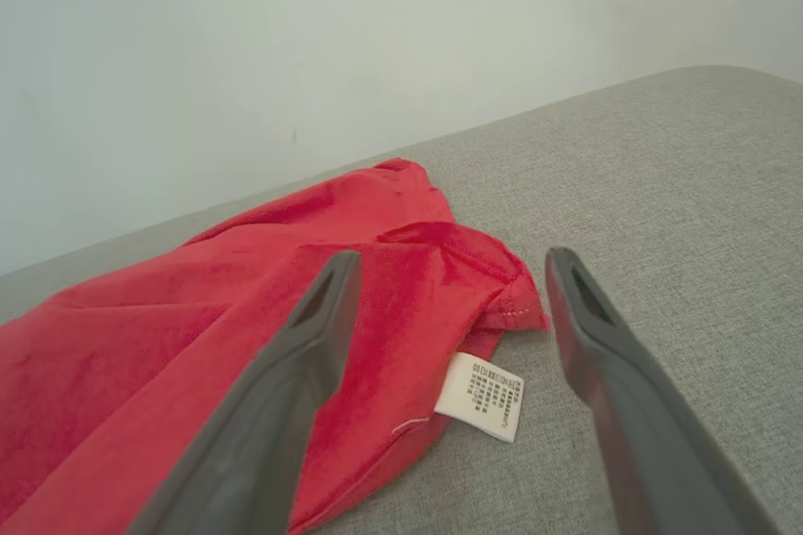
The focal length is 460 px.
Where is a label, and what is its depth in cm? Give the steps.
Location: (480, 394)
Edges: (445, 380), (520, 411)
Apparent span = √((520 − 445)² + (411 − 380)²) = 81 px
True span ≈ 3.2 cm
Depth = focal length × true span ÷ apparent span = 460 × 3.2 ÷ 81 = 18.2 cm
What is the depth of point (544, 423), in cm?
17.5
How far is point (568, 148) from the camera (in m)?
0.35
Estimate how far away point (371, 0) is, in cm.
53.5
